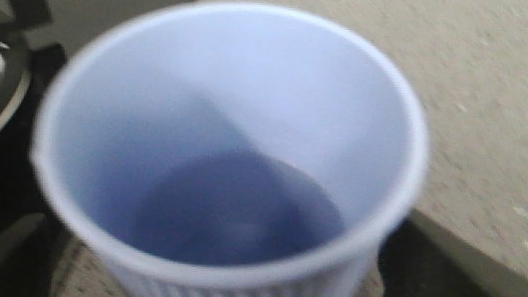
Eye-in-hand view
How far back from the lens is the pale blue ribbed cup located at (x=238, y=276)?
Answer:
8.2cm
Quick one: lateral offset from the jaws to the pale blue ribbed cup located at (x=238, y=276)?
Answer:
0.2cm right
